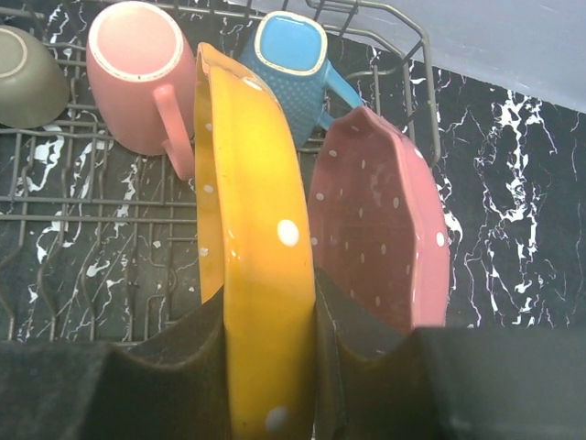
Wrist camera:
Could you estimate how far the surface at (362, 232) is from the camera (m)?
0.260 meters
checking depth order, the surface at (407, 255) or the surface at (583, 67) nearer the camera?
The surface at (407, 255)
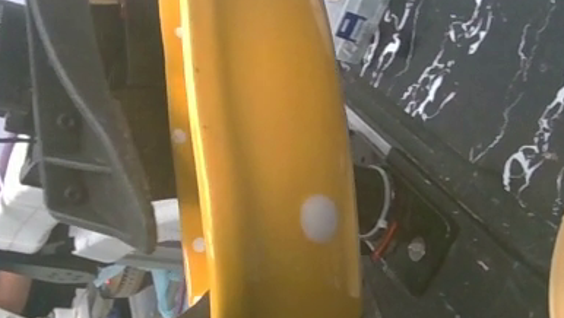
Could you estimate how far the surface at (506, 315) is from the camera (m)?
0.418 meters
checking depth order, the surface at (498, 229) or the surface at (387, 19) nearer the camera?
The surface at (498, 229)
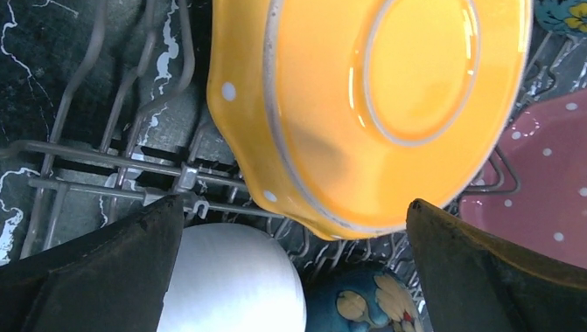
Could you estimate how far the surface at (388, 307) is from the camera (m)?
0.248 meters
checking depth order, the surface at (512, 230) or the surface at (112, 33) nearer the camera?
The surface at (112, 33)
